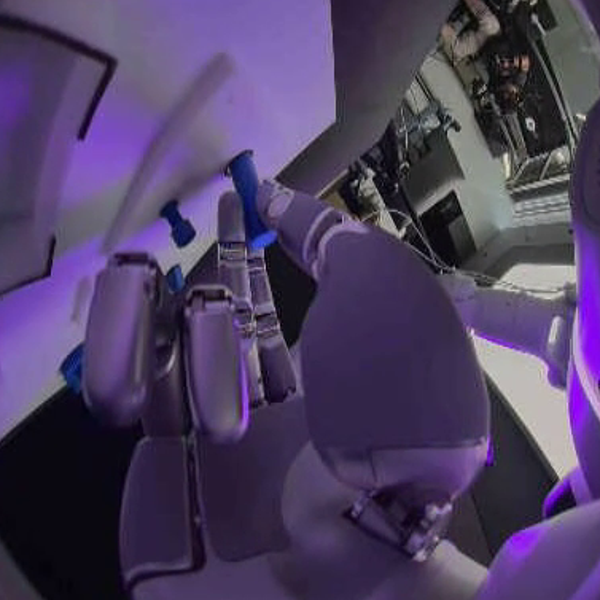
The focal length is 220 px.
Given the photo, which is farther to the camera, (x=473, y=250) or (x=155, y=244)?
(x=473, y=250)

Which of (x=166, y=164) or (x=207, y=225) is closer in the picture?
(x=166, y=164)

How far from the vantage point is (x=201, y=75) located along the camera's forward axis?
0.188 ft

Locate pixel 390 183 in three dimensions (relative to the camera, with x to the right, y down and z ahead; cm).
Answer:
(31.1, -31.4, 64.7)

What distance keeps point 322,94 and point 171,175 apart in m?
0.119

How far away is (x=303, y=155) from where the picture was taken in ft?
0.735

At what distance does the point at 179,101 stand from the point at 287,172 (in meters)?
0.188

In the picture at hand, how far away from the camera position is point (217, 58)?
0.055 meters

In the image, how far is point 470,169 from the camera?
2.064 meters

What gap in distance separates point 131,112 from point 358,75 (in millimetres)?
174

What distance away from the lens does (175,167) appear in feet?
0.280

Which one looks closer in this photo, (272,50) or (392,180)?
(272,50)

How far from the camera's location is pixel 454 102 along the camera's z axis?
5.721ft

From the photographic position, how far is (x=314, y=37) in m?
0.074

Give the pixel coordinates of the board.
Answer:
[167, 37]

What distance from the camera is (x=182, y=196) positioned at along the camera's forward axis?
109 mm

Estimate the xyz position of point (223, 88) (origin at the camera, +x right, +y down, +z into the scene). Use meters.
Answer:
(-0.033, -0.071, 0.070)

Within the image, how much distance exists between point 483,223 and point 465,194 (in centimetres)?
43.6
